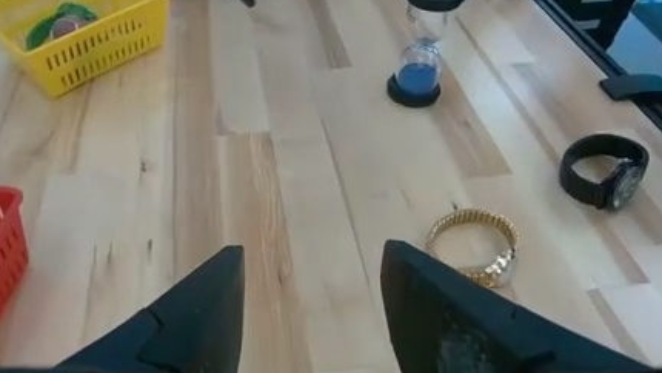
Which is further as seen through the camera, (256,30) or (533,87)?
(256,30)

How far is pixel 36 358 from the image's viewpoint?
26.8 cm

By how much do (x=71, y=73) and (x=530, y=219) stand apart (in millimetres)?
391

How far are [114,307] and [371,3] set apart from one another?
1.388ft

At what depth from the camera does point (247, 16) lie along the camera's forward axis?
529mm

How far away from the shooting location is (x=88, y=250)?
31.9cm

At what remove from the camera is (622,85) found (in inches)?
18.43

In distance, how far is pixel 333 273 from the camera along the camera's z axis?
1.063 feet

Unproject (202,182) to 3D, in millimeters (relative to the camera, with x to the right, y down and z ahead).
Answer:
(-97, -3, 367)

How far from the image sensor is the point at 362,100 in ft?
1.452

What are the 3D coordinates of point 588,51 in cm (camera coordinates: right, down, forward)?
(25.0, -13.3, 51.5)

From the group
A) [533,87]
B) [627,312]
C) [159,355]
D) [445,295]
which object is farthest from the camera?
[533,87]

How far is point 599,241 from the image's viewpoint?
359mm

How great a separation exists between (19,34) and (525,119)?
47.3 centimetres

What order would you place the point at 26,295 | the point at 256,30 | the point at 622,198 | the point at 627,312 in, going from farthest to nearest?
the point at 256,30 → the point at 622,198 → the point at 627,312 → the point at 26,295

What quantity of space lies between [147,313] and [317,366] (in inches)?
9.04

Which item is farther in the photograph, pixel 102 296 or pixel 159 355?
pixel 102 296

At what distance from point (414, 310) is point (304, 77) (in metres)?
0.392

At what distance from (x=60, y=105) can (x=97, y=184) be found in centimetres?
11.0

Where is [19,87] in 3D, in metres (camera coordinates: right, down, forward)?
(-0.287, -0.092, 0.426)

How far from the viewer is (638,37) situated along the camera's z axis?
2121 mm

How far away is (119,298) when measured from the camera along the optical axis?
29.8 cm

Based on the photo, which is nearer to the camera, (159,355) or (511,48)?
(159,355)
